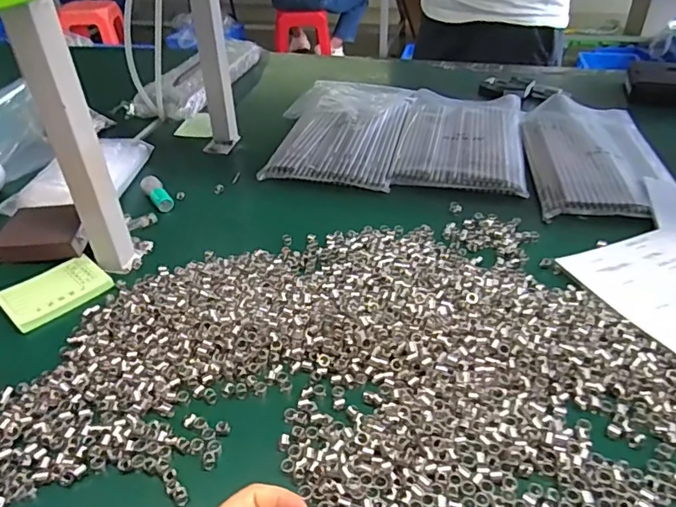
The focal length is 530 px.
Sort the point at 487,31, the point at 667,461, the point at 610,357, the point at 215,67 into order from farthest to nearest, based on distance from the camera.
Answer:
the point at 487,31
the point at 215,67
the point at 610,357
the point at 667,461

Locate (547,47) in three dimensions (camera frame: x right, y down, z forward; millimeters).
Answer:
(517, -509, 1305)

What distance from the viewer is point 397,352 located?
1.515ft

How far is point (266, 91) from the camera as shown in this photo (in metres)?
1.088

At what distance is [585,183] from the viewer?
27.43 inches

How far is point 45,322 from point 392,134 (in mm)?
548

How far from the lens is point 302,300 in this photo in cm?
51.7

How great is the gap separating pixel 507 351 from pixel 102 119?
0.792 metres

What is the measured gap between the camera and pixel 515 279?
552mm

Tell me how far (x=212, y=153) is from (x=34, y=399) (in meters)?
0.496

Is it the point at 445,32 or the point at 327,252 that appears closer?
the point at 327,252

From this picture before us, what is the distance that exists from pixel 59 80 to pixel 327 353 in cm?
33.8

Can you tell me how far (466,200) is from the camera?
70.2 cm

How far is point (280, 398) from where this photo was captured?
0.447 m

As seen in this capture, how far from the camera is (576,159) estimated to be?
2.463 ft

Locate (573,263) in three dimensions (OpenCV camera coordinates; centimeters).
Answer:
(25.7, 1.1, 57.6)

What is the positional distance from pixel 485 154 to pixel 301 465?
54.9 cm

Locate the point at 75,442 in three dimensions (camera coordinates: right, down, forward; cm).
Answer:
(-20.2, 14.6, 41.3)

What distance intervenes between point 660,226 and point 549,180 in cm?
14.7

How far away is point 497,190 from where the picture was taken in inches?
28.31

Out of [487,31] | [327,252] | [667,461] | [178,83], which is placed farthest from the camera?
[487,31]

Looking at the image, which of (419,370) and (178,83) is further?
(178,83)
